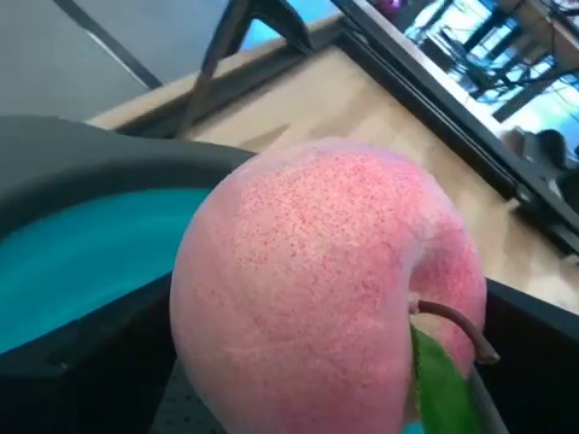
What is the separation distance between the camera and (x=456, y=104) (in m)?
0.545

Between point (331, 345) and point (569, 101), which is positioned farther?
point (569, 101)

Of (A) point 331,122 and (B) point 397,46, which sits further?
(B) point 397,46

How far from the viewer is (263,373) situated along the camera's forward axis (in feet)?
0.226

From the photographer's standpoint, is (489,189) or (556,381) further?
(489,189)

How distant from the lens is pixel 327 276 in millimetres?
69

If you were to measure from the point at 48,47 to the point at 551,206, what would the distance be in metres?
1.513

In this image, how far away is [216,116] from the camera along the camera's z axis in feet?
1.102

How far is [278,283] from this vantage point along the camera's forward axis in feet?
0.228

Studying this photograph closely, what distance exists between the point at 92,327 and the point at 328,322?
42mm

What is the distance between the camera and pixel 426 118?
1.667 ft

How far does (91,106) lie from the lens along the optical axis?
1268 mm

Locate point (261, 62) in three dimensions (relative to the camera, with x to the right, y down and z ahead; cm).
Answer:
(-2.8, -15.4, 39.0)

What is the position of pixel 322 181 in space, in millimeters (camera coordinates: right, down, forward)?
(6, -7, 76)

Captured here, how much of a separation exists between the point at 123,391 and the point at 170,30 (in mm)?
1846

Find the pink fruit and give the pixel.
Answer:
(319, 289)

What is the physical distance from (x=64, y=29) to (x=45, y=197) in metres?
1.604

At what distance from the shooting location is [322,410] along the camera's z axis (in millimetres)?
67
